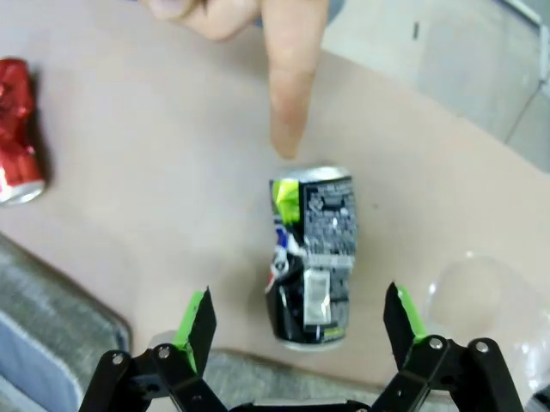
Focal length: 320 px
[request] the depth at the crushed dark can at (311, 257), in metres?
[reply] about 0.185 m
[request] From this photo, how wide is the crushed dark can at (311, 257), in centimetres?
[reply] about 5.1 cm
